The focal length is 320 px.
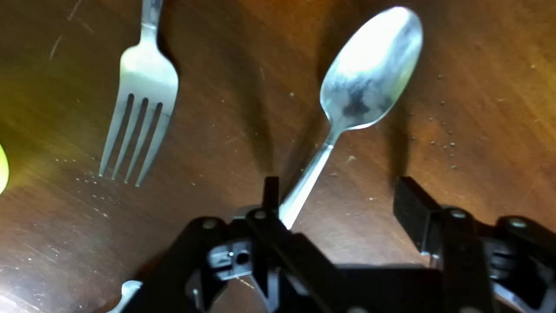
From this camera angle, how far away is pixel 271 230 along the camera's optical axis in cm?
11.2

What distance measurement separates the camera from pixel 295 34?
5.60 inches

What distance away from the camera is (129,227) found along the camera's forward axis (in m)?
0.19

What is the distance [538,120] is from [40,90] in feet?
0.80

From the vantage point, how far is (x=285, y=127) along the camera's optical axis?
160 millimetres

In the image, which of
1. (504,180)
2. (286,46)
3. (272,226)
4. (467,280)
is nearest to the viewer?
(467,280)

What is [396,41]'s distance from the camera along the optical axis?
136 millimetres

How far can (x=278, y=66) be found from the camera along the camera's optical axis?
148 millimetres

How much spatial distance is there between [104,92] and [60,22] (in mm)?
35

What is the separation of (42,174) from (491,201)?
247 millimetres

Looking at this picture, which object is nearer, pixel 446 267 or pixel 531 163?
pixel 446 267

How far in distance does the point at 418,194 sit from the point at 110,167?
15.8 centimetres

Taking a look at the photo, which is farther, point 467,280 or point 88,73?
point 88,73

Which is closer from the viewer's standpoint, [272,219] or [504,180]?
[272,219]

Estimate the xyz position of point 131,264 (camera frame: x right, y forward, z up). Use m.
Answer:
(-0.095, 0.202, -0.067)

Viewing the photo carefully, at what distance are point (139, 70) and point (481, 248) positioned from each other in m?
0.15

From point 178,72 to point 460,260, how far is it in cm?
13.6

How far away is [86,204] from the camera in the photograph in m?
0.18

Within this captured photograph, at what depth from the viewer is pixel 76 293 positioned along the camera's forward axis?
215mm

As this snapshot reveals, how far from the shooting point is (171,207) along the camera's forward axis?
183 millimetres

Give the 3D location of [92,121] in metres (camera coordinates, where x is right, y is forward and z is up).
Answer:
(-0.096, 0.163, 0.019)

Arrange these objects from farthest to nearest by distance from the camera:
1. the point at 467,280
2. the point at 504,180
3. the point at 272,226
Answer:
the point at 504,180 > the point at 272,226 > the point at 467,280

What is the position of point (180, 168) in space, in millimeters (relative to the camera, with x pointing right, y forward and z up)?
(-54, 173, -5)
